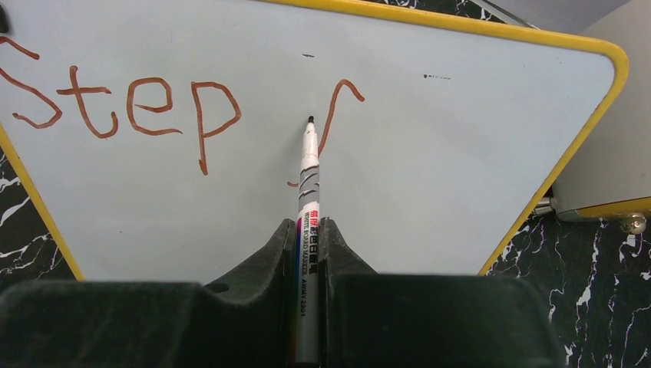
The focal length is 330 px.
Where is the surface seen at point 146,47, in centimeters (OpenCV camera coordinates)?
(-9.2, -7.1, 16.8)

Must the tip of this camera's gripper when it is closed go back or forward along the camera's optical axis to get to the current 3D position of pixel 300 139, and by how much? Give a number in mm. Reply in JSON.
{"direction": "forward", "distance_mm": 54}

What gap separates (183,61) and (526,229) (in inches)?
16.69

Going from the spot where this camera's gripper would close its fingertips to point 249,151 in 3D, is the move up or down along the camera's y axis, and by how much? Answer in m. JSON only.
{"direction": "up", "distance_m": 0.040}

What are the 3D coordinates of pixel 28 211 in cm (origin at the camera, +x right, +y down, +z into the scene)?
(-29.7, 2.4, 32.8)

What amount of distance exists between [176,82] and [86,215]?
136 millimetres

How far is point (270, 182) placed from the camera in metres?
0.224

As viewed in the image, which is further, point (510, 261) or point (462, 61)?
point (510, 261)

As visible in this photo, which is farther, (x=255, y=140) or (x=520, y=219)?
(x=520, y=219)

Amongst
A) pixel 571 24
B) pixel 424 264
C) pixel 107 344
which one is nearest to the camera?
pixel 107 344

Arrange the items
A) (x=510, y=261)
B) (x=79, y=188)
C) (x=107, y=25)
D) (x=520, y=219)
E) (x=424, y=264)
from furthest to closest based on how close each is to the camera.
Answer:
(x=510, y=261) → (x=424, y=264) → (x=520, y=219) → (x=79, y=188) → (x=107, y=25)

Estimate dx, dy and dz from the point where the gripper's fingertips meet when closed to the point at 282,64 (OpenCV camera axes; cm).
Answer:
(-1.5, -8.2, 2.5)

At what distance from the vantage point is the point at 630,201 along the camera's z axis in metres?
0.270

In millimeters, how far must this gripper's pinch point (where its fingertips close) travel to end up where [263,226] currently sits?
110

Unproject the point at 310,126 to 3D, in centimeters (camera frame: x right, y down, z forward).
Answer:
(-0.9, -3.4, 18.6)

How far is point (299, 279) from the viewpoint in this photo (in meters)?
0.114

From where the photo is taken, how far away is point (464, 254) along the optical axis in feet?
0.908

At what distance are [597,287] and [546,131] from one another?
0.342m

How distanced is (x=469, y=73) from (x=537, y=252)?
1.090ft

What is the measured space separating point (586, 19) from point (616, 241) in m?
0.308

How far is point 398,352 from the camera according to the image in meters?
0.030

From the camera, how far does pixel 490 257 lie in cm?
28.1

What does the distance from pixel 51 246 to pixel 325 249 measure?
35.4 centimetres

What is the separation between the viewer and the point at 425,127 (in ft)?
0.652

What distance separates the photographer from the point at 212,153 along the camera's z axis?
21.0cm

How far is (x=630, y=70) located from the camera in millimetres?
274

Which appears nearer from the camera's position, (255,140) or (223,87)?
(223,87)
